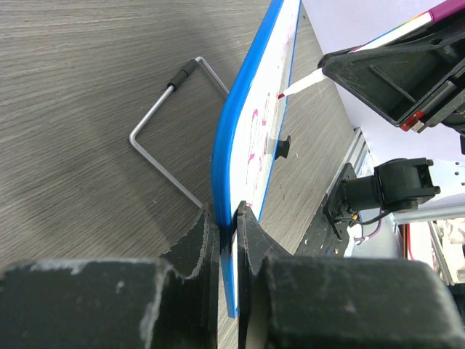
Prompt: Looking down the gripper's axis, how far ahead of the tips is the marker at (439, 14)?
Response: 14.7 centimeters.

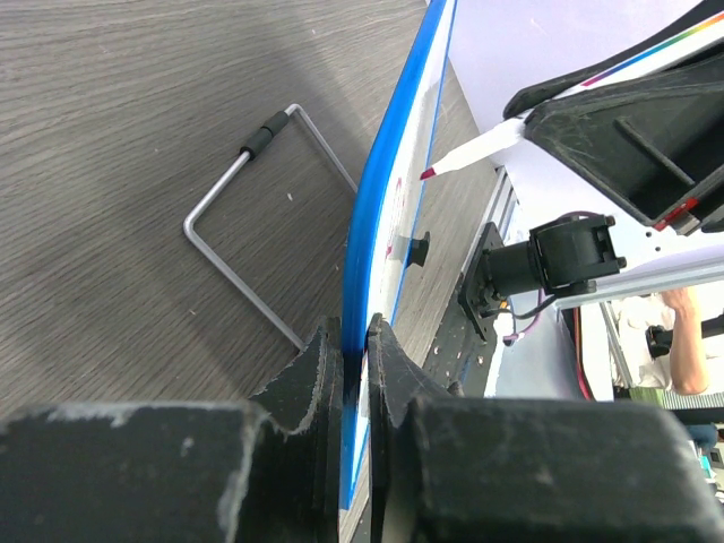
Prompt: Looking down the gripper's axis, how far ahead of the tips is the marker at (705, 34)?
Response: 10.0 centimeters.

